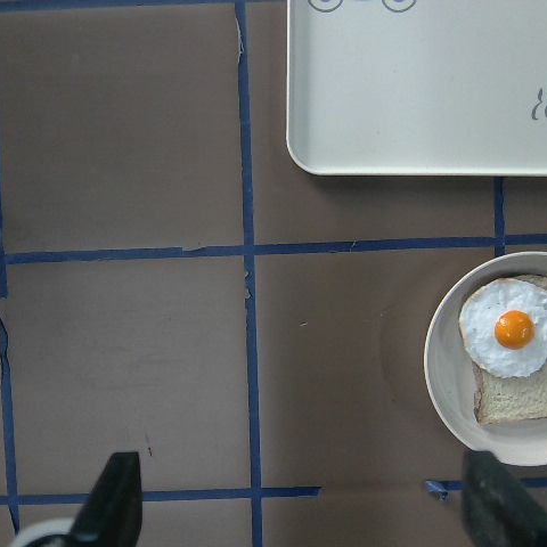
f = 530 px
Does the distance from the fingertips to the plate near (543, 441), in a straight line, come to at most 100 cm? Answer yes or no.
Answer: yes
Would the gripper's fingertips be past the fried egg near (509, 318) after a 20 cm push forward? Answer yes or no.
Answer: no
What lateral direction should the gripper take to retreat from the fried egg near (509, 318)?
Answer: left
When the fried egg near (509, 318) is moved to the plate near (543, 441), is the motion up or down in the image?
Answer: down
